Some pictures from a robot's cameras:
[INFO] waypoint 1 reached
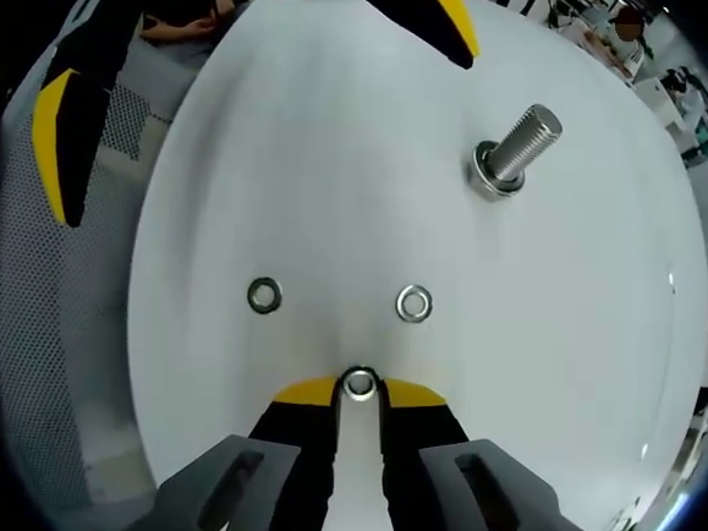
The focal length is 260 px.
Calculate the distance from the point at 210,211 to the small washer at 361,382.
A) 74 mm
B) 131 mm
B
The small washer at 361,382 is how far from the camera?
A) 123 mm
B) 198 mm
A
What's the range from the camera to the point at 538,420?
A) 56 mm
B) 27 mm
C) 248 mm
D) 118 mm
D
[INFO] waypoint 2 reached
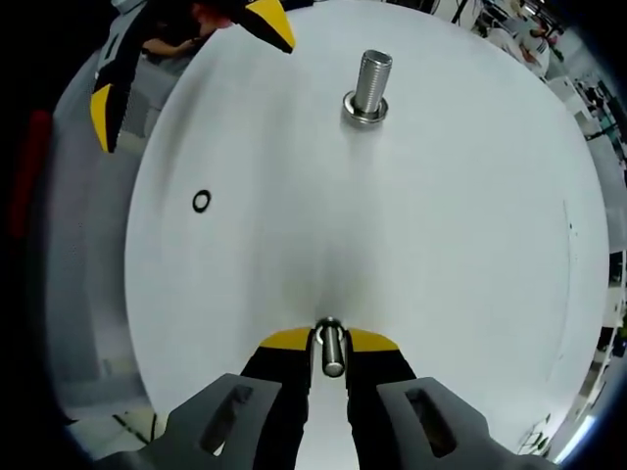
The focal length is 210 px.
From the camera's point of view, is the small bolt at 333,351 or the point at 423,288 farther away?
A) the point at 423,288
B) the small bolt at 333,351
A
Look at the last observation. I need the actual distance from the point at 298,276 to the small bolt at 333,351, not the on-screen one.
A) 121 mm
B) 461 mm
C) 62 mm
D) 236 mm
C
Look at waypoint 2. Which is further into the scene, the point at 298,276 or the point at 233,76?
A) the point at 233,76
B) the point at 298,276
A
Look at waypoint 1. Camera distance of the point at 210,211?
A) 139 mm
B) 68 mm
A
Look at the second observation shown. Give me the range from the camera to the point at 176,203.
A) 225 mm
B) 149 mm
B
